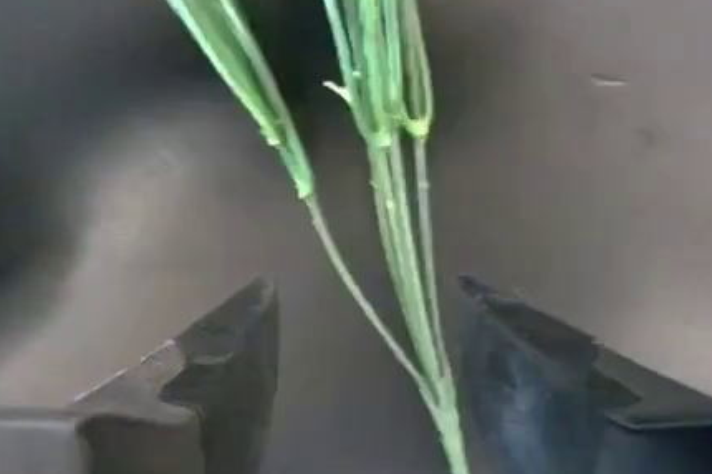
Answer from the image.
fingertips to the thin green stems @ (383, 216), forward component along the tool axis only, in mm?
28 millimetres or so.
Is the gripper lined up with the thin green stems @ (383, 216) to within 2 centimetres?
Yes.
